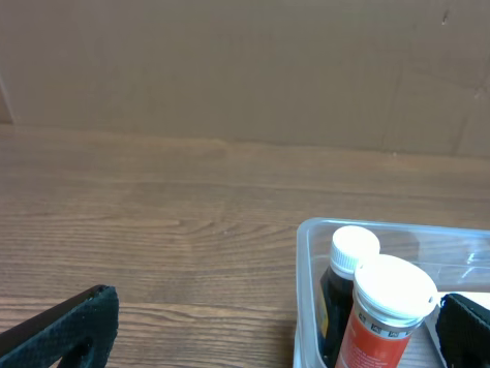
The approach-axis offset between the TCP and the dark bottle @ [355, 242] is 9.9 cm.
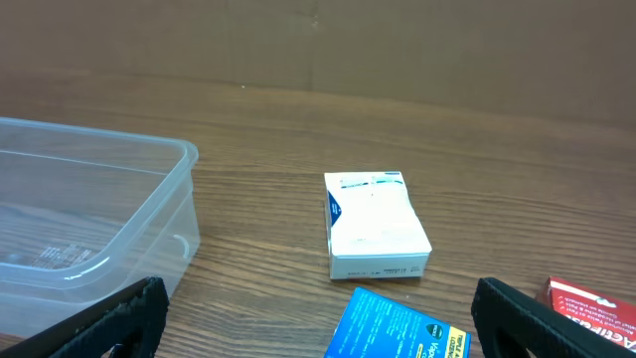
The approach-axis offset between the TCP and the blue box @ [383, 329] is 7.9 cm.
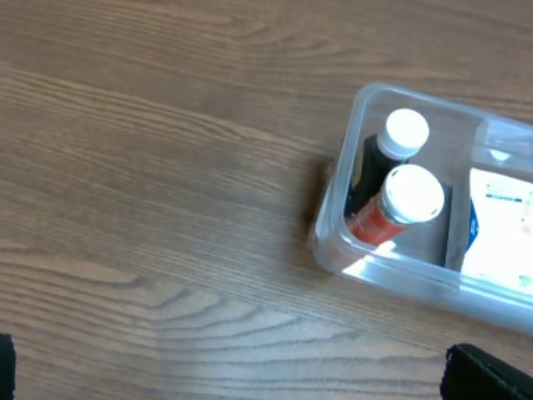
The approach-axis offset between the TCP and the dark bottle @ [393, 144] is 21.3 cm.
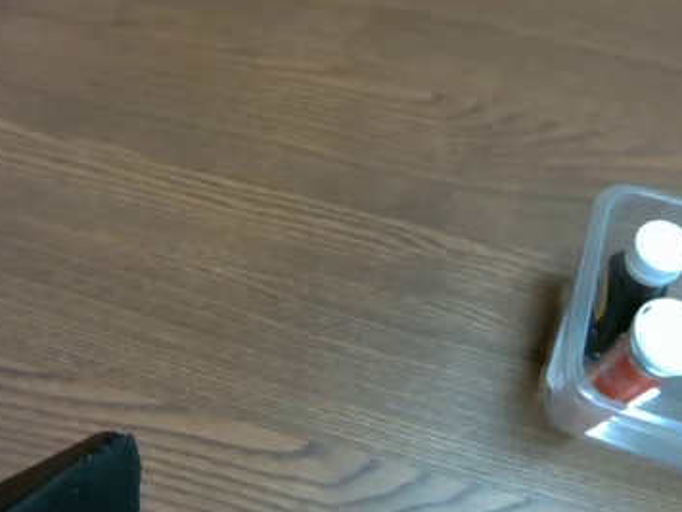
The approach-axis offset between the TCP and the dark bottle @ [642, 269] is 21.1 cm.
